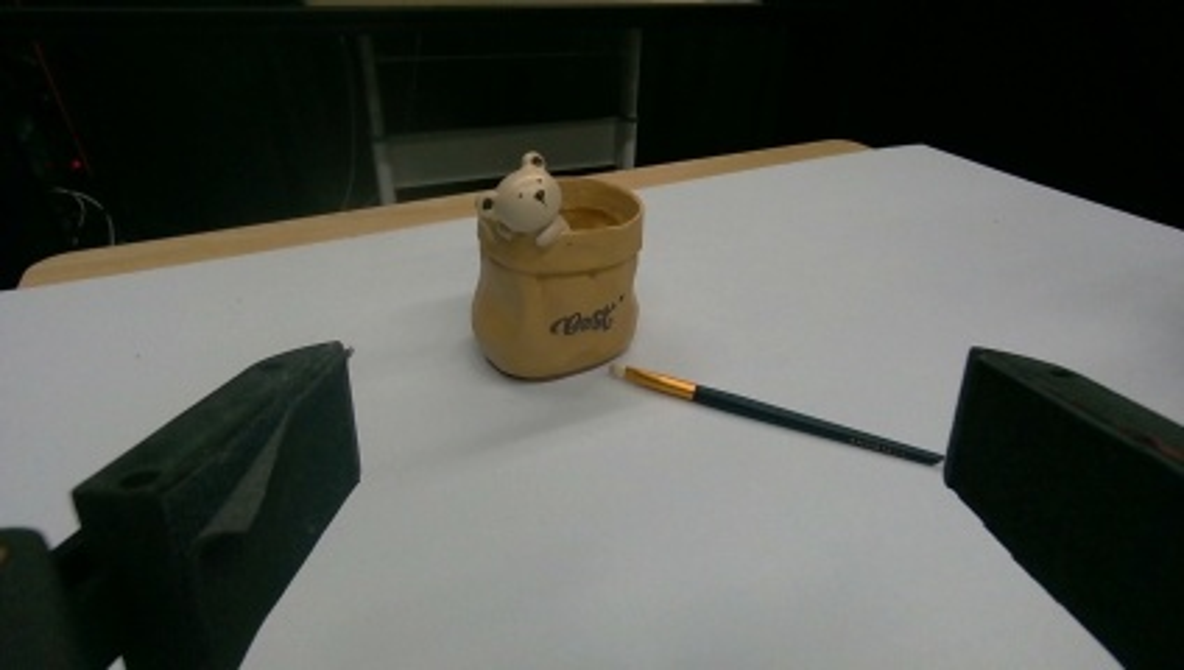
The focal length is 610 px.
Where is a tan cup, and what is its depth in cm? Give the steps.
Position in the image: (554, 300)
Edge pixels: (482, 276), (633, 282)
Size in pixels = √((633 − 482)² + (282 − 276)²) = 151 px
Physical size ≈ 7.1 cm
Distance from the camera = focal length × physical size / size in pixels = 610 × 7.1 / 151 = 28.7 cm
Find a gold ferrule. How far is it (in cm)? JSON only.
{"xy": [668, 383], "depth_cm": 29.0}
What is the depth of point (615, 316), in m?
0.292
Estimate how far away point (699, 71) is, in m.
2.274
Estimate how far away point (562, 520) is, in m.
0.227
